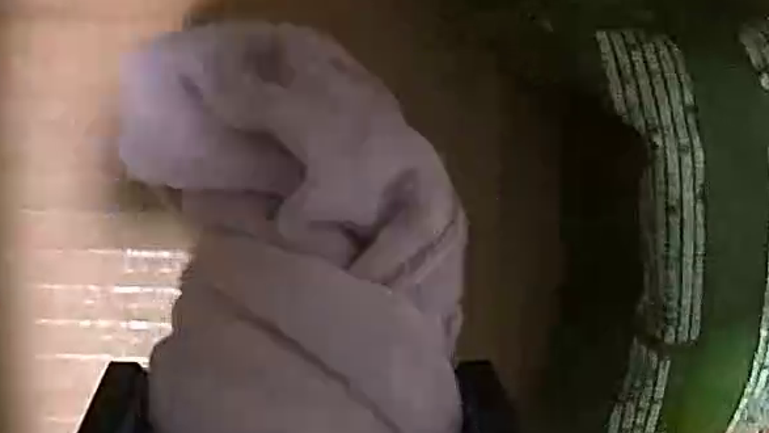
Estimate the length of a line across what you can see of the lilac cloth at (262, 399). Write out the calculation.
Physical size ≈ 4.1 cm
Opposite edges: (149, 391), (460, 415)
Apparent size = √((460 − 149)² + (415 − 391)²) = 312 px
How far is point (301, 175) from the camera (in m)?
0.101
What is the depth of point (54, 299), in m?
0.164
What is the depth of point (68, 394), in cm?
16.7
